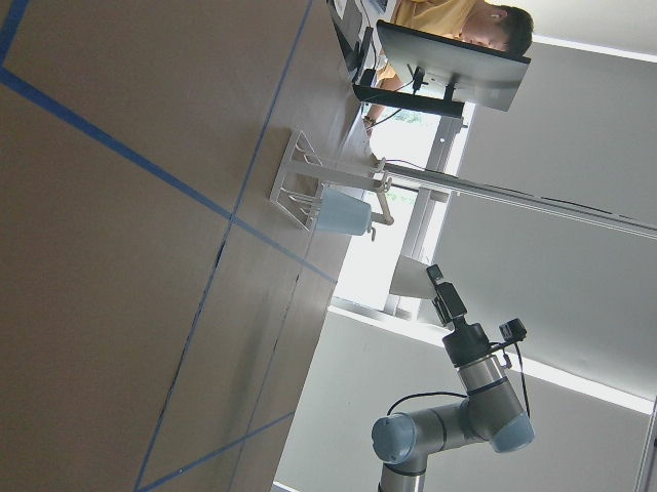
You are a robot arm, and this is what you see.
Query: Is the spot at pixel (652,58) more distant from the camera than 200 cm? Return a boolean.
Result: True
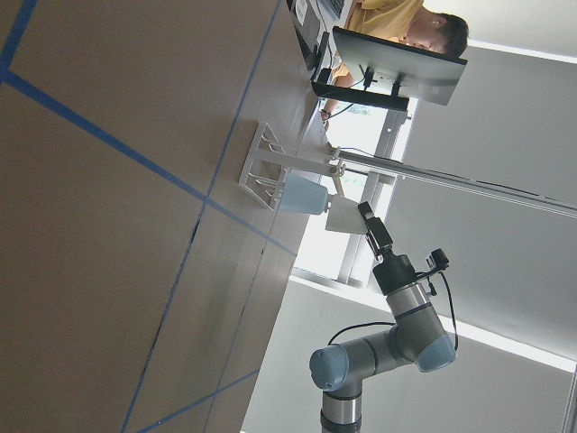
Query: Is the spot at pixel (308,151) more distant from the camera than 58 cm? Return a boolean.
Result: True
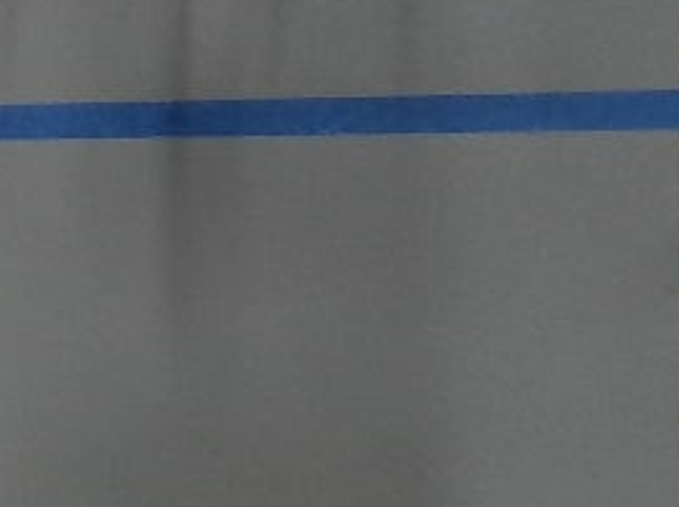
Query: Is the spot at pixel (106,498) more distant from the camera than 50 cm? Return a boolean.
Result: False
